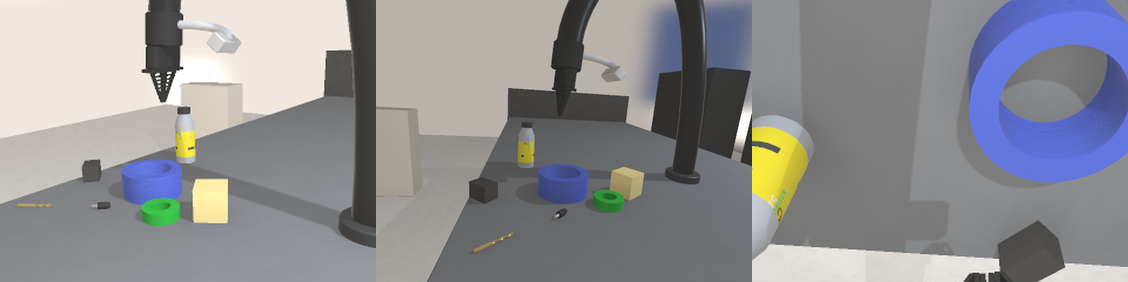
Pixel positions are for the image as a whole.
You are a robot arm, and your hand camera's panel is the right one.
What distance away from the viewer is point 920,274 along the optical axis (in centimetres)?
168.0

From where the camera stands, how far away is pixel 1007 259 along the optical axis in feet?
1.123

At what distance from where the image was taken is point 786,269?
1686mm

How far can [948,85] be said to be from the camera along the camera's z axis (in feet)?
0.920

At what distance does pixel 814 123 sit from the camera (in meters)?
0.303

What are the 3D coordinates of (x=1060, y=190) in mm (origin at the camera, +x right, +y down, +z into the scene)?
(100, 41, 327)

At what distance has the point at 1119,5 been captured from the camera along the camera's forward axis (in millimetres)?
244

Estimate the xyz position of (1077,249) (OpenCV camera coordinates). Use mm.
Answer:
(129, 103, 367)

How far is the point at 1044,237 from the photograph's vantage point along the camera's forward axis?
0.333m

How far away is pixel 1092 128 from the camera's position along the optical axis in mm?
262

